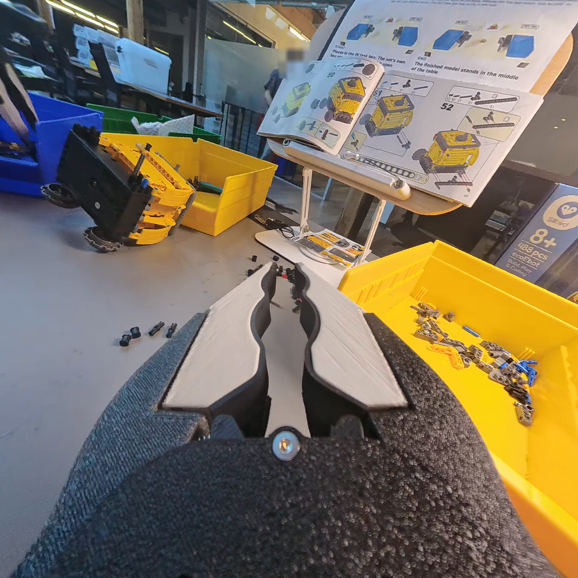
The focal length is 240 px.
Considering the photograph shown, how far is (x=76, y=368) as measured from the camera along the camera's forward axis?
18.1 centimetres

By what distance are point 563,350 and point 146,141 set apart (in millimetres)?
718

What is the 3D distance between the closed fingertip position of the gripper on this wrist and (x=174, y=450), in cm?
11.5

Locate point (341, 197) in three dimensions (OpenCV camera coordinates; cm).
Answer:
(102.6, -178.7, 471.1)

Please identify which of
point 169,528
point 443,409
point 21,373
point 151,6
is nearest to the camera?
point 169,528

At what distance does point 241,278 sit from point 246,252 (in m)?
0.08

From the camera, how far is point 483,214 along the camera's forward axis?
1.71 metres

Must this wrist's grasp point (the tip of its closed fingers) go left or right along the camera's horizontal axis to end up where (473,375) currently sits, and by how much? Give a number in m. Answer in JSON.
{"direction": "right", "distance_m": 0.222}

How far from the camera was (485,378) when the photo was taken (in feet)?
0.97

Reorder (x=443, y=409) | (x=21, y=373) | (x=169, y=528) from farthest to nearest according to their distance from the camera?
(x=21, y=373), (x=443, y=409), (x=169, y=528)

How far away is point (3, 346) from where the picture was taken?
0.18m

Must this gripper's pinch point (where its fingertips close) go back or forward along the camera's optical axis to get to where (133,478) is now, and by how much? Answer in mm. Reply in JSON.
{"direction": "back", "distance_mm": 106}

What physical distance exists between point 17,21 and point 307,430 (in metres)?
0.63

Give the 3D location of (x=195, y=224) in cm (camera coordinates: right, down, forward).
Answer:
(-15.6, -10.7, 40.5)

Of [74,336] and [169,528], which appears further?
[74,336]

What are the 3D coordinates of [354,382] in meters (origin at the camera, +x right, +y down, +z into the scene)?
(0.019, 0.027, 0.069)

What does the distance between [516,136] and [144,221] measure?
443 millimetres

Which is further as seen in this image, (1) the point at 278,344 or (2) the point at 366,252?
(2) the point at 366,252

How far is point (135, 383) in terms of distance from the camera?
0.07m

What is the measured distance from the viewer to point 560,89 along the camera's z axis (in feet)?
8.00

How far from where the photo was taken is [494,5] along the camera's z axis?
0.947ft

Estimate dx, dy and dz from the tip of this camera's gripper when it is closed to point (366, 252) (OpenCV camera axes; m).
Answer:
(0.139, -0.051, 0.283)

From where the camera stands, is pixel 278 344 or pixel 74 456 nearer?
pixel 74 456

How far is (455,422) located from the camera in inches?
2.35

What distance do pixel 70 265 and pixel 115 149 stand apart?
0.15 m

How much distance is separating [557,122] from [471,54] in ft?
11.88

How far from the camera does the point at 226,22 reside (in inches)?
183.12
